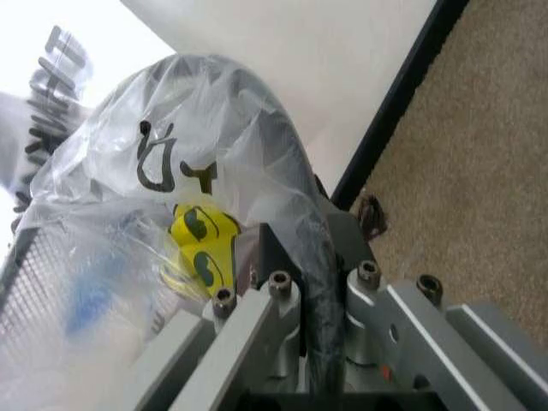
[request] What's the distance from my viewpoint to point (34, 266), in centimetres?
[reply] 17.3 centimetres
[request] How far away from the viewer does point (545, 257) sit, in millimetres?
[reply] 303 millimetres
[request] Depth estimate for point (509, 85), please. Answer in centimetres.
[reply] 35.5 centimetres
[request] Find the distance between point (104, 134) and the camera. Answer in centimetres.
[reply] 15.8 centimetres
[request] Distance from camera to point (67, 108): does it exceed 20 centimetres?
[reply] Yes
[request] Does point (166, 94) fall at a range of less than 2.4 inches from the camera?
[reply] No
